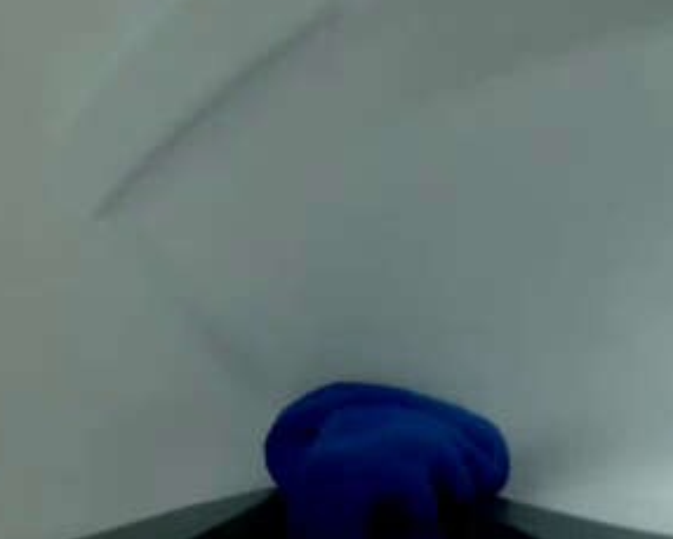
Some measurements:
Work out how far pixel (295,511) is from the camera's viewpoint.
1: 1.3 inches
2: 0.3 inches
3: 2.9 inches
4: 0.6 inches
-> 3
What's the distance from my viewpoint to pixel (347,509)?
1: 4.9 inches
2: 2.8 inches
3: 8.6 inches
4: 1.6 inches
-> 2
Next, the distance between pixel (295,511) and pixel (347,509). Answer in inches.
-> 0.5 inches
